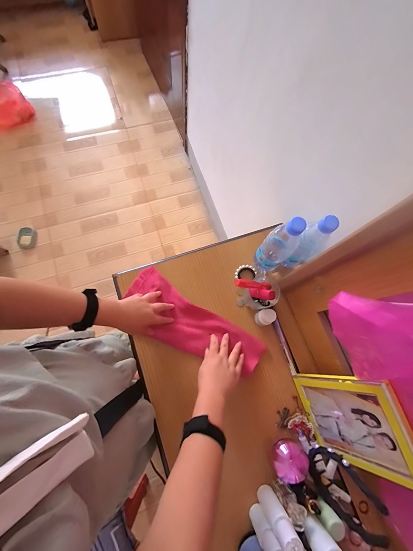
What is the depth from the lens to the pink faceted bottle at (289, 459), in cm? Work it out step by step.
Edges: (290, 439), (290, 485)
Physical size across the line of sight ≈ 9.9 cm
Size in pixels = 485 - 439 = 46 px
Focal length ≈ 240 px
Depth = focal length * physical size / size in pixels = 240 * 9.9 / 46 = 51.7 cm
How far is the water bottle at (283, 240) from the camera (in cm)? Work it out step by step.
Edges: (303, 218), (258, 269)
Physical size across the line of sight ≈ 15.3 cm
Size in pixels = sqrt((303 - 258)^2 + (269 - 218)^2) = 68 px
Depth = focal length * physical size / size in pixels = 240 * 15.3 / 68 = 54.0 cm
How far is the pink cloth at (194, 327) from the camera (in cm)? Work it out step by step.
Edges: (129, 286), (252, 372)
Physical size across the line of sight ≈ 36.2 cm
Size in pixels = sqrt((252 - 129)^2 + (372 - 286)^2) = 150 px
Depth = focal length * physical size / size in pixels = 240 * 36.2 / 150 = 57.9 cm
